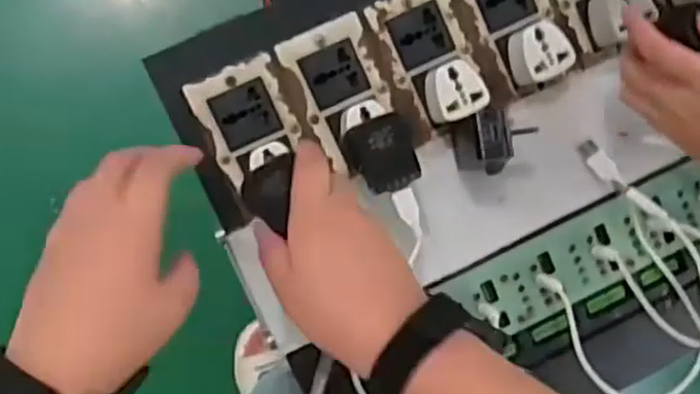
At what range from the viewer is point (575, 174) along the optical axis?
0.530 m

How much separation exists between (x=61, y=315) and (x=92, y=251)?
0.035 meters

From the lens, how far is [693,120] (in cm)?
45.4

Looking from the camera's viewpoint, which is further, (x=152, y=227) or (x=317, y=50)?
(x=317, y=50)

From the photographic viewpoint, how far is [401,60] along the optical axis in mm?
521

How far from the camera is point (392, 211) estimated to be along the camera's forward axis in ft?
1.557

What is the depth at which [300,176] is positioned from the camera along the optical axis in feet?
1.391

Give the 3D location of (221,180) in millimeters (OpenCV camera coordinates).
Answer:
(-90, -11, 498)

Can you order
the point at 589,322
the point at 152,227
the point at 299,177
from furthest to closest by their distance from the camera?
the point at 589,322, the point at 299,177, the point at 152,227

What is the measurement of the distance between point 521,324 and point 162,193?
0.303 m

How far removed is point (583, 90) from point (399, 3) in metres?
0.151

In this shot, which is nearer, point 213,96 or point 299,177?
point 299,177

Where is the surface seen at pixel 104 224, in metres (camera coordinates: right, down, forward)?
(-0.127, 0.014, 0.365)

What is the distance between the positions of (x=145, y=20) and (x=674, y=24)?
103.6 centimetres

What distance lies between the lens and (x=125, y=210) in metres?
0.368

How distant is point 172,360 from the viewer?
845 mm

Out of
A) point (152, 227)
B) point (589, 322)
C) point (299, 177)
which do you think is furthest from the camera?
point (589, 322)

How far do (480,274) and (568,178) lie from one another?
0.097 meters

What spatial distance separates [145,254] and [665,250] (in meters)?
0.403

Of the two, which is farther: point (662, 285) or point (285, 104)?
point (662, 285)

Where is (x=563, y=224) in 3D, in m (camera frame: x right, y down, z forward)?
(0.165, 0.022, 0.547)

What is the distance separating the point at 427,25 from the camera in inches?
20.55

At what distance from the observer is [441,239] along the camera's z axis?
1.716ft
